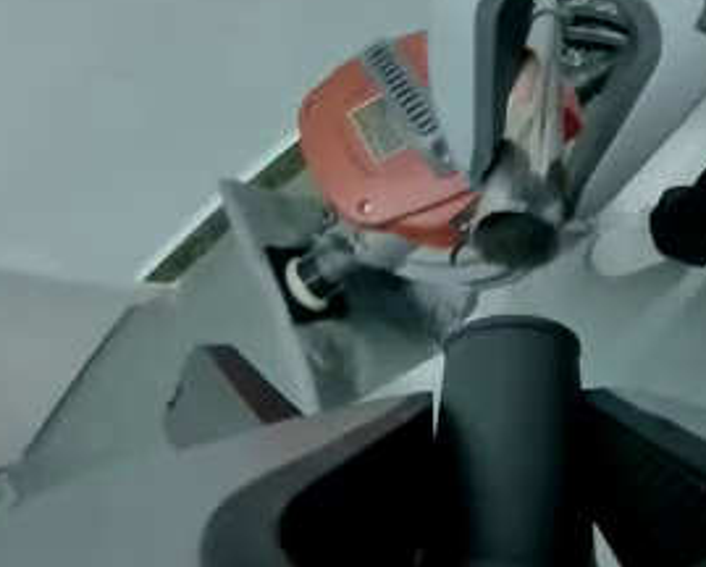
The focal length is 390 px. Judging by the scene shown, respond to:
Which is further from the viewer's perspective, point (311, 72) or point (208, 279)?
point (208, 279)

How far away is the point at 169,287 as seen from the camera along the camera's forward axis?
3.306 ft

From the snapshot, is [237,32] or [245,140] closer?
[237,32]

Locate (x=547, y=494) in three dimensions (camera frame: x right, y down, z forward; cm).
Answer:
(3.9, 5.0, 7.9)

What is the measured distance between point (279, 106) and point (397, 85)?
449mm

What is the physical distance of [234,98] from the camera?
63.2 centimetres

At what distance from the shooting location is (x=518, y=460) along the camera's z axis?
0.083 meters

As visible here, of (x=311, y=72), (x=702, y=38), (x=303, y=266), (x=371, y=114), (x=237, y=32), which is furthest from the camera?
(x=311, y=72)

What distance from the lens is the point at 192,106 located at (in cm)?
60.7

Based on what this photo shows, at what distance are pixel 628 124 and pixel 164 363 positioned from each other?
1.124m

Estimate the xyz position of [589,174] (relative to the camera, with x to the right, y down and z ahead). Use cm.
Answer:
(8.1, -3.7, 11.8)

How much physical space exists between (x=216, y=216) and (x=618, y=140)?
0.862 metres

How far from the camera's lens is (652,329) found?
2.248 feet

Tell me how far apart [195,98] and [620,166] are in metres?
0.642

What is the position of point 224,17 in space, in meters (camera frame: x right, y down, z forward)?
(-0.200, -0.345, 0.493)

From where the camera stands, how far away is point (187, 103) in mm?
599

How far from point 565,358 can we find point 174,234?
88.8 centimetres

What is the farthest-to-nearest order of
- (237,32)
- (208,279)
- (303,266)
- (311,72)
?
(208,279) > (311,72) > (237,32) > (303,266)

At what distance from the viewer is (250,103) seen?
65.6 cm

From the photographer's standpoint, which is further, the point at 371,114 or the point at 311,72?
the point at 311,72

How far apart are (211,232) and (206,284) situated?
136 millimetres

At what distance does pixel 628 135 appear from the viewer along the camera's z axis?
9.9cm

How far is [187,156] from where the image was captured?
69.6 cm
